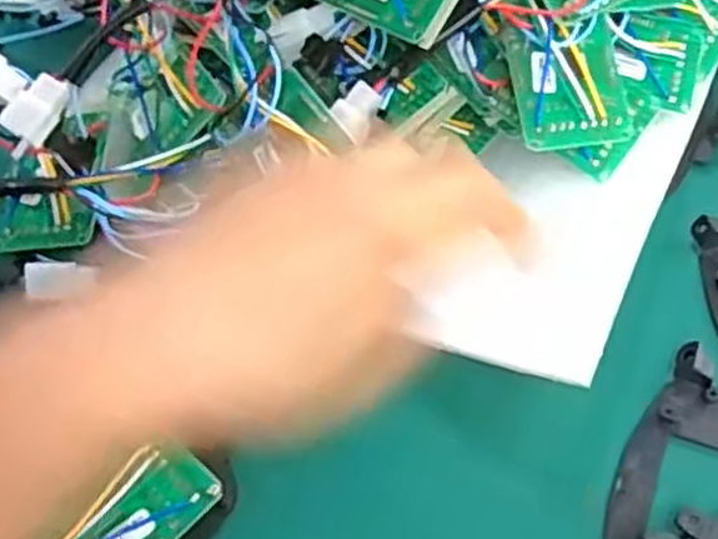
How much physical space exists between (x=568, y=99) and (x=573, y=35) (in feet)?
0.098

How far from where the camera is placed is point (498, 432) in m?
0.343

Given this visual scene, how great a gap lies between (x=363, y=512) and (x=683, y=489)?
0.125m

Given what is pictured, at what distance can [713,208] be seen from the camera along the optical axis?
1.264ft

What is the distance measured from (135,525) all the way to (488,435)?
14.2 cm

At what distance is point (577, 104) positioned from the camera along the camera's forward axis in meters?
0.364

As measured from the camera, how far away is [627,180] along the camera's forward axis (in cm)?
37.3

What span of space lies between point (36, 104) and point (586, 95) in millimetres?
250

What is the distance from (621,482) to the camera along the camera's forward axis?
321 millimetres

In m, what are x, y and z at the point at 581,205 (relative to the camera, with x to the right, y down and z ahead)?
(0.098, -0.028, 0.359)

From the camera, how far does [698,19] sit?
1.339ft

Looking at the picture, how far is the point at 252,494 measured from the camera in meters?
0.337

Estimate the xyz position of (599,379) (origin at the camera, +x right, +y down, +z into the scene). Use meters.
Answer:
(0.103, 0.046, 0.348)

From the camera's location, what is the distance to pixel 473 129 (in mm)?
402

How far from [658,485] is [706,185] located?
0.154 m

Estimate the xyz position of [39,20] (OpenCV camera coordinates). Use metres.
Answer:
(-0.186, -0.147, 0.518)

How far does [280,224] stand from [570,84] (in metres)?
0.187

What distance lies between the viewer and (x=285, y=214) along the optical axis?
238 mm
